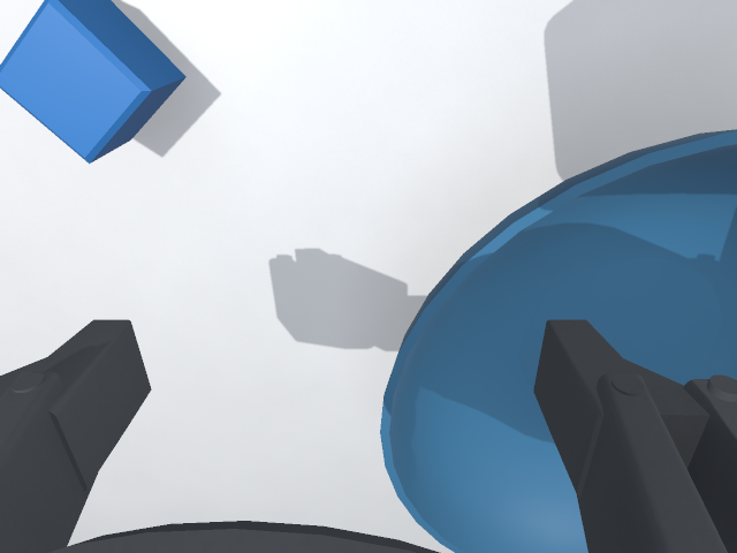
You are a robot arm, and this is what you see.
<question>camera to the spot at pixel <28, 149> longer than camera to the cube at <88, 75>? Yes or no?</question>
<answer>yes</answer>
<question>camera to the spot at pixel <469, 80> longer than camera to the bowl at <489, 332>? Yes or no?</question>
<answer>no</answer>
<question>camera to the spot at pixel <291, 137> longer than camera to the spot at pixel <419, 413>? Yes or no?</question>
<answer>no</answer>
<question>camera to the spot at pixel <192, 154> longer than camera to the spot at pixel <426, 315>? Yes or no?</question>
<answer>yes</answer>
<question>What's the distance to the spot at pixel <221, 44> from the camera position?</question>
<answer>14.3cm</answer>
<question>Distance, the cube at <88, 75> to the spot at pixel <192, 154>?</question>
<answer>4.2cm</answer>
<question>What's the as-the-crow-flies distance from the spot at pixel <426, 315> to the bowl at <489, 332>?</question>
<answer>6.6cm</answer>
